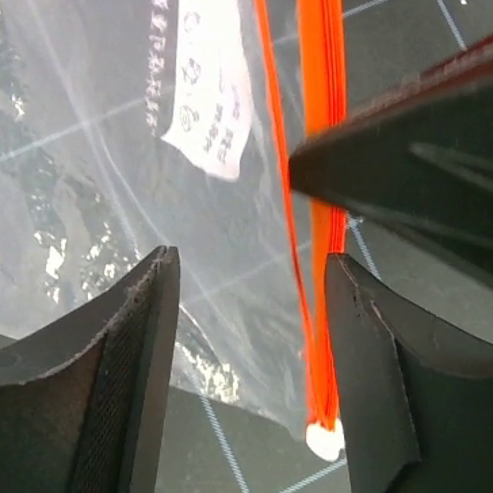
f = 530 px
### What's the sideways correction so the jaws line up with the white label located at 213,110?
Left by 2.3 centimetres.

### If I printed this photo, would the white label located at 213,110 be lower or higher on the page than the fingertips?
Higher.

